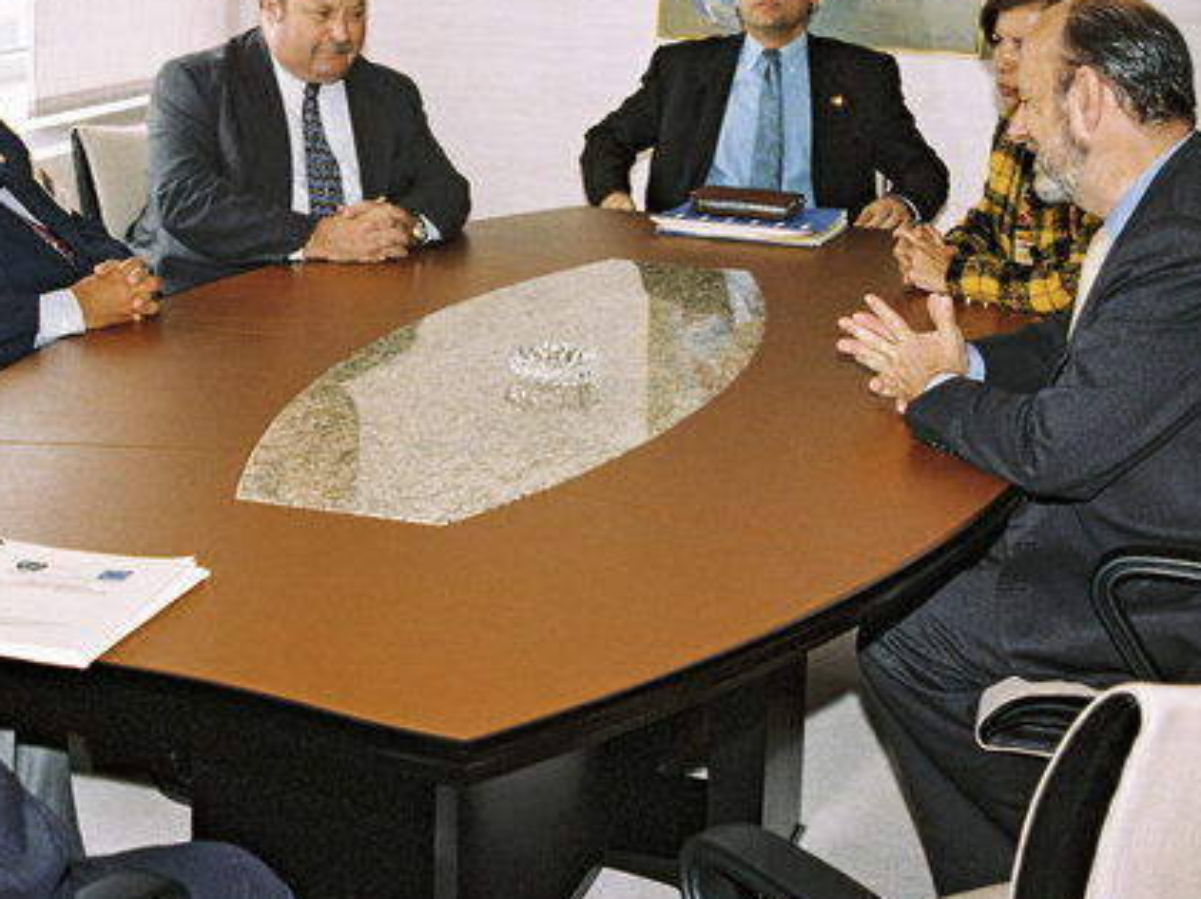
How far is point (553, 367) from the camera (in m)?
2.918
